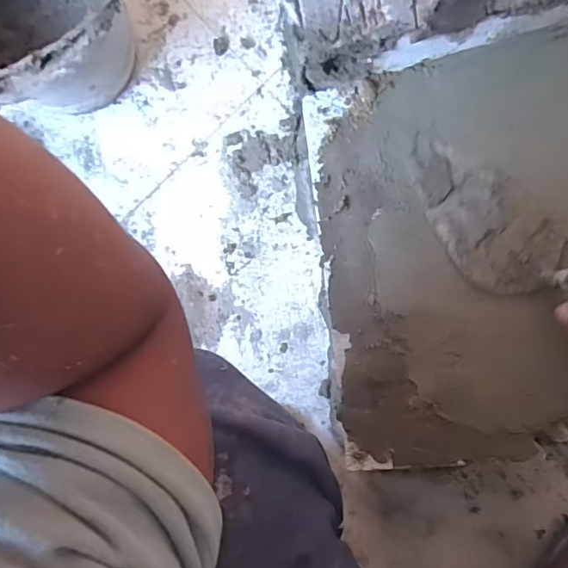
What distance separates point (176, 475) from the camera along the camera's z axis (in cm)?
17.2

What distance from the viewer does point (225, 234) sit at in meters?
0.641

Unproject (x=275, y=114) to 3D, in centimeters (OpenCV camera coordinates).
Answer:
(-0.7, -20.2, 64.3)

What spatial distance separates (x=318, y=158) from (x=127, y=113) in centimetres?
32.0

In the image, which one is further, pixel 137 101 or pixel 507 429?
pixel 137 101

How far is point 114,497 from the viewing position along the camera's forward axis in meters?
0.155

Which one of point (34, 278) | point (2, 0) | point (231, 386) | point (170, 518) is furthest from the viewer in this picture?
point (2, 0)

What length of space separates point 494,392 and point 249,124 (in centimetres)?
42.5

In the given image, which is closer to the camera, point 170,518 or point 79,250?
point 79,250

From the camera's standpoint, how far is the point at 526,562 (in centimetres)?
54.4

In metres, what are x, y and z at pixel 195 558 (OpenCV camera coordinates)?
(-0.030, 0.097, 0.177)

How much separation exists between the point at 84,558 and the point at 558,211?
1.386 feet

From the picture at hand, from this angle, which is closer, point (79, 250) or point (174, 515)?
point (79, 250)

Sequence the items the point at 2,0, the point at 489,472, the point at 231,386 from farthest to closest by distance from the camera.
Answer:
the point at 2,0
the point at 489,472
the point at 231,386

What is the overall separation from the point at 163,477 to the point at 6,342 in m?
0.068

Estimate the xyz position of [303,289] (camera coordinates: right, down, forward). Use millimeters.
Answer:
(26, 9, 620)

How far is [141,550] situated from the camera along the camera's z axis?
6.11 inches

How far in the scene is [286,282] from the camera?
626 millimetres

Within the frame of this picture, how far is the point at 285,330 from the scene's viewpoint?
0.621 meters

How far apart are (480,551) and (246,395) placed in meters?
0.443

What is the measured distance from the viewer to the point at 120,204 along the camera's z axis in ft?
2.192

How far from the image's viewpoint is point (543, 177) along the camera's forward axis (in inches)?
16.86

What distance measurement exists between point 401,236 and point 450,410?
15.6 cm
